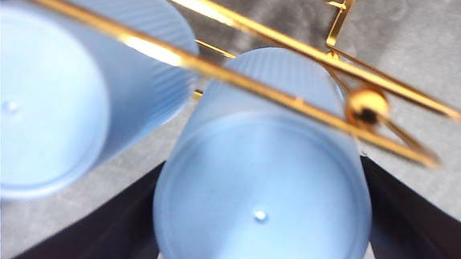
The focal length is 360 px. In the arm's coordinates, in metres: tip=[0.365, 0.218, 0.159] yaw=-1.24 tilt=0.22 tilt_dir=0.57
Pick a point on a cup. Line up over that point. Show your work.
Cup: pixel (260, 208)
Spot straight below the gripper: (266, 172)
Offset right in the image ≈ -0.001 m
Offset up in the image ≈ 0.004 m
Image right, in the arm's axes = (cos(yaw), sin(yaw)) = (cos(-1.24), sin(-1.24)) = (0.325, -0.946)
Image up, in the arm's axes = (-sin(yaw), cos(yaw)) = (0.946, 0.325)
Move = offset right × image right + offset up × image up = -0.001 × (0.325, -0.946) + 0.004 × (0.946, 0.325) = (0.003, 0.002) m
New position = tip + move = (0.365, 0.218) + (0.003, 0.002) = (0.368, 0.220) m
Length of the move = √(0.003² + 0.002²) = 0.004 m
Lined up already (within 0.02 m)? 0.004 < 0.02, so yes
